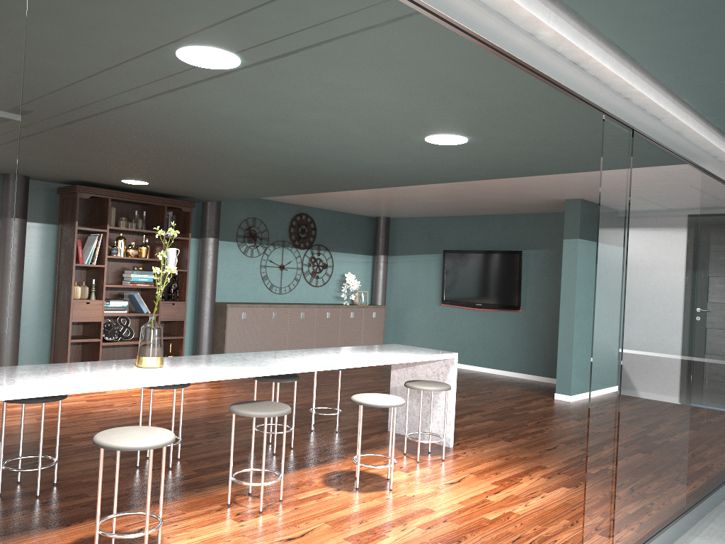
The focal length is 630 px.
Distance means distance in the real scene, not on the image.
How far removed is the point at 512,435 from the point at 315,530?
2602mm

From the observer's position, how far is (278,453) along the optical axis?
424 centimetres

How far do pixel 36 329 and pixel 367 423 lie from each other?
364 centimetres

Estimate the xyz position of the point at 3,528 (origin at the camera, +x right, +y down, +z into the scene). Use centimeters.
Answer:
(-162, 115, 283)

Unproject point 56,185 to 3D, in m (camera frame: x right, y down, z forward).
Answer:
(-3.18, -0.90, 6.53)

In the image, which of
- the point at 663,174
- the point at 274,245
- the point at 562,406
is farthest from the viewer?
the point at 274,245

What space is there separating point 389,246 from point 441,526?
23.7 feet

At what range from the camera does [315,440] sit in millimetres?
4624

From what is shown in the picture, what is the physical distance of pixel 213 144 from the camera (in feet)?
13.5

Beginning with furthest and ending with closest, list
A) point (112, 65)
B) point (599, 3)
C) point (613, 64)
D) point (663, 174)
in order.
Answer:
point (663, 174), point (112, 65), point (613, 64), point (599, 3)

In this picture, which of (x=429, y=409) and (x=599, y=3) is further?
(x=429, y=409)

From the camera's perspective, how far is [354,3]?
1.90 m

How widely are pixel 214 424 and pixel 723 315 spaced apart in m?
3.65

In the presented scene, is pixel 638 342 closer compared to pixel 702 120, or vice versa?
pixel 638 342

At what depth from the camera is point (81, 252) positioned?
20.8 ft

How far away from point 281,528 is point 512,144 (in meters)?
2.42

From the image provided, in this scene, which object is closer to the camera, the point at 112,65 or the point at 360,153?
the point at 112,65

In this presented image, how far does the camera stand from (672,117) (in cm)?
269

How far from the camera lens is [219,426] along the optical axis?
4.91 meters

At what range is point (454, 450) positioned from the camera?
15.0 ft

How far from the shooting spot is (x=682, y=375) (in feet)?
10.4

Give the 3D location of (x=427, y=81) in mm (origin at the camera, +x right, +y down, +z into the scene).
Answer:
(267, -784, 2590)

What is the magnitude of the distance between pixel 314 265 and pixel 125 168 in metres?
4.16
